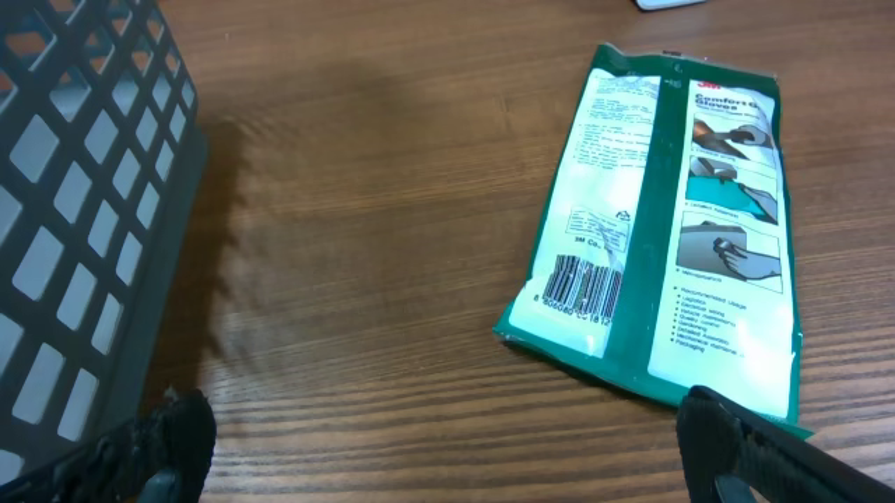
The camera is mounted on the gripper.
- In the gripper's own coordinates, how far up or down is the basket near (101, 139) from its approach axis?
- Up by 0.028 m.
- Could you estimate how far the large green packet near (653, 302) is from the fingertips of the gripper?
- Approximately 0.168 m.
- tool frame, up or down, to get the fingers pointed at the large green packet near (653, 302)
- Down.
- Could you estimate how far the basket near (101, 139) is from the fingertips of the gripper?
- Approximately 0.215 m.
